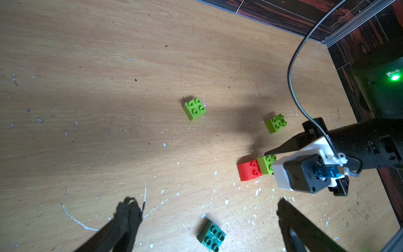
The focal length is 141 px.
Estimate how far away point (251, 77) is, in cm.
38.6
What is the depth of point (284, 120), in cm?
35.7
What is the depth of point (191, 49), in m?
0.33
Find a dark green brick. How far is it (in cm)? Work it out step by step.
Location: (211, 235)
Opposite edges: (201, 230), (222, 242)
Apparent size = √((222 − 201)² + (242 − 230)²) = 24 px
Physical size ≈ 3.8 cm
Distance from the camera = focal length × physical size / apparent size = 141 × 3.8 / 24 = 22.3 cm
